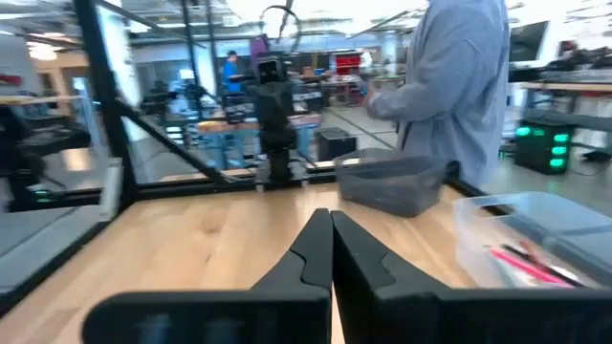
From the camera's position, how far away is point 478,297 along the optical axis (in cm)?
3.5

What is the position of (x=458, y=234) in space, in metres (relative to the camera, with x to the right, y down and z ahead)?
(0.202, 0.086, 0.404)

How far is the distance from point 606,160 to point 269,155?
3749 millimetres

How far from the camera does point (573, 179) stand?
9.002 feet

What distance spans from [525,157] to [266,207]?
344.4cm

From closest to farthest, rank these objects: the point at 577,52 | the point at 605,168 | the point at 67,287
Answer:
the point at 67,287 → the point at 605,168 → the point at 577,52

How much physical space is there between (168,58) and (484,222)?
5223 mm

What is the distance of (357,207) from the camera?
0.598m

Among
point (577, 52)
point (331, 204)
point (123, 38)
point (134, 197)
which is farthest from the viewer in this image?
point (123, 38)

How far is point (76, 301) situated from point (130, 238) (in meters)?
0.161

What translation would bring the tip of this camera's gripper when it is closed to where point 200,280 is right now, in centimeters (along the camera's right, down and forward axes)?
(-15.2, 13.2, 30.8)

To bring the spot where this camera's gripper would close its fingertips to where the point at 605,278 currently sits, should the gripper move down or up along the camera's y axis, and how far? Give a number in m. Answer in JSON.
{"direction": "down", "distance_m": 0.105}

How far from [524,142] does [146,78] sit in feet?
16.585

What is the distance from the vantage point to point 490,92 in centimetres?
75.5

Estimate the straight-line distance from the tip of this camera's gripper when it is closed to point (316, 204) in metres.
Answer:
0.521

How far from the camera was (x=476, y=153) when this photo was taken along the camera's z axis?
787 mm

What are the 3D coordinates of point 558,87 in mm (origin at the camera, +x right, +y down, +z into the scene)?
(2435, -782, 2932)

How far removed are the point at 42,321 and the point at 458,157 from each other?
0.849 m

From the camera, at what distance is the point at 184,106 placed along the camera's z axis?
90.31 inches

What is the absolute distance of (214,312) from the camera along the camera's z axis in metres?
0.034

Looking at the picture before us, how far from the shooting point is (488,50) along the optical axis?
2.335 feet

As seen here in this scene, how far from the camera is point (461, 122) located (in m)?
0.774

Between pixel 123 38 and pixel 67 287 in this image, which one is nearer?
pixel 67 287

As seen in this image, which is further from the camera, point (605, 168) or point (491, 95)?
point (605, 168)

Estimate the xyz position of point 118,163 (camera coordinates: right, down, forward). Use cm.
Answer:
(-41.6, -1.2, 68.6)

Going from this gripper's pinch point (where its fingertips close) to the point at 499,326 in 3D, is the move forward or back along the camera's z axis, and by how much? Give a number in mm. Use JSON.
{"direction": "back", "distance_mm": 74}
